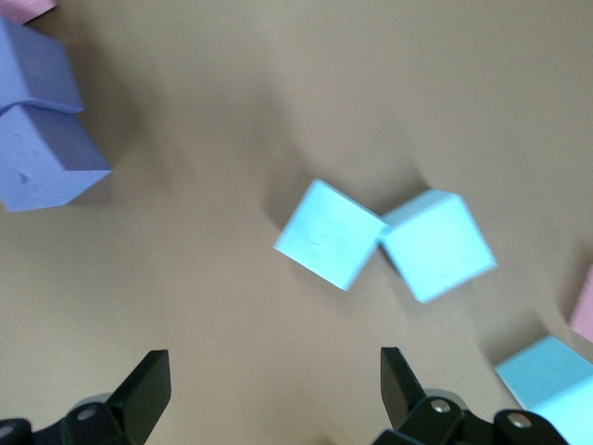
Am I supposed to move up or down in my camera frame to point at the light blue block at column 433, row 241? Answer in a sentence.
The answer is up.
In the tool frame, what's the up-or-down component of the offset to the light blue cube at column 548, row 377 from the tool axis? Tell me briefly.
77 millimeters down in the tool frame.
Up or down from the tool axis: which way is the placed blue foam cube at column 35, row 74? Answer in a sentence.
Move the gripper up.
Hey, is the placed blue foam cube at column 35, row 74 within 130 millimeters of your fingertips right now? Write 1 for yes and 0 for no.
0
